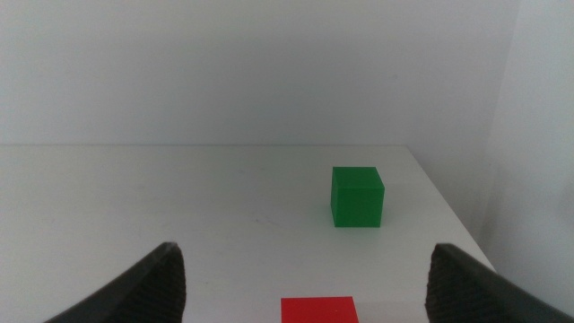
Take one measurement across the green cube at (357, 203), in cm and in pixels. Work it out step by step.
Real size ≈ 6.8 cm
Endpoints: (357, 167), (357, 227)
Apparent size = 227 - 167 = 60 px
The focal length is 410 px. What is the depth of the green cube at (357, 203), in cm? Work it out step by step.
Distance = focal length · real size / apparent size = 410 · 6.8 / 60 = 46.5 cm
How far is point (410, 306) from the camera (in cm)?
35.0
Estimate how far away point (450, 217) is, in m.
0.485
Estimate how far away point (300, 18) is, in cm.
58.6
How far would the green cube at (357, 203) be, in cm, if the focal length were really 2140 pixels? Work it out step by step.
Distance = focal length · real size / apparent size = 2140 · 6.8 / 60 = 242.5 cm
